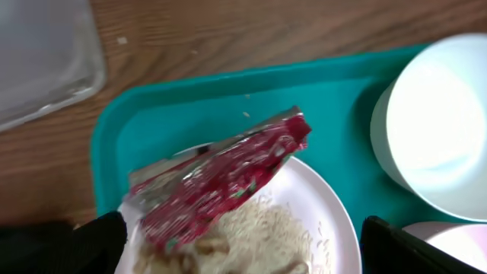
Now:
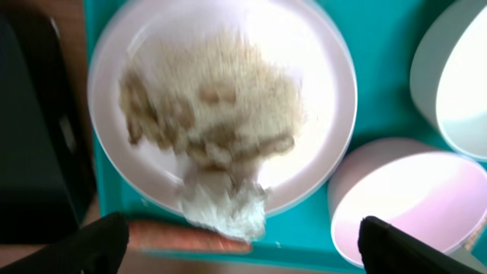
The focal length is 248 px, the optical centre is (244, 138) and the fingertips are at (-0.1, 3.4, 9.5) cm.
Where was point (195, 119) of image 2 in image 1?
[201, 272]
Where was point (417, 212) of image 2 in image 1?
out of view
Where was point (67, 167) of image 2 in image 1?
out of view
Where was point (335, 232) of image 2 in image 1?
out of view
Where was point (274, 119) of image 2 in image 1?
[278, 251]
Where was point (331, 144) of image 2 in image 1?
[345, 254]
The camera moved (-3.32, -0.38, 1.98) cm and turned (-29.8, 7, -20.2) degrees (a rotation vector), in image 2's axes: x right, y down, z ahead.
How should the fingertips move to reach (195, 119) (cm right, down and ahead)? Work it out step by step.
In image 1: (201, 272)
Lens distortion: small
With the camera's turn undone = (201, 272) rotated by (29.8, -7, 20.2) degrees = (156, 110)
Disparity in x = 156 − 195 = -39 px
Pixels from centre = 156 − 244 = -88 px
Depth = (focal length × move right − pixels from centre × move ahead) / disparity = (248 × (-3.32) − (-88) × 1.98) / (-39) = (-823.36 − (-174.24)) / (-39) = -649.12 / (-39) = 16.6 cm
Right of the camera = (x − centre x) × depth / focal length = (195 − 244) × 16.6 / 248 = -3.3 cm
Down from the camera = (y − centre y) × depth / focal length = (119 − 138) × 16.6 / 248 = -1.3 cm
From the fingertips = (right, down, depth) − fingertips = (-3.3, -1.3, 16.6) − (-0.1, 3.4, 9.5) = (-3.2, -4.7, 7.1) cm
Would closing now pinch that exact spot? no
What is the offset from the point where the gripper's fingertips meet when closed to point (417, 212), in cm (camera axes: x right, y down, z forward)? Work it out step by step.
In image 1: out of view, so can't triangulate
Depth ≈ 22.9 cm
Right of the camera ≈ 16.2 cm
Down from the camera ≈ 7.0 cm
From the fingertips = (right, down, depth) − fingertips = (16.2, 7.0, 22.9) − (-0.1, 3.4, 9.5) = (16.3, 3.6, 13.4) cm
Would closing now pinch that exact spot? no
